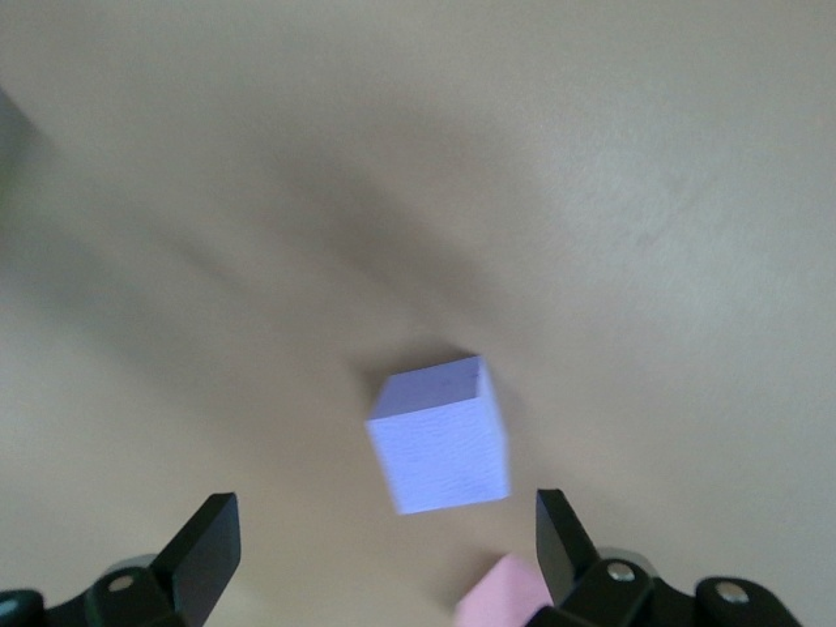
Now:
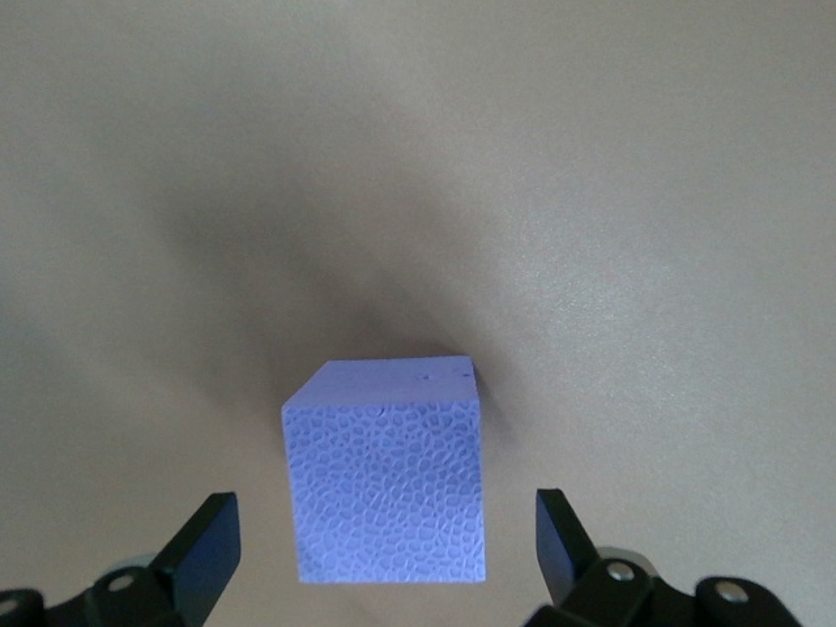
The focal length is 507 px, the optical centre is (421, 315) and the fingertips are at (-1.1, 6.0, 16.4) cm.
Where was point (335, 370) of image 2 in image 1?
[394, 383]
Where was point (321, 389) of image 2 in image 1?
[387, 401]
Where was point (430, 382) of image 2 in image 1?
[452, 385]
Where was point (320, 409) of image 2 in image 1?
[390, 417]
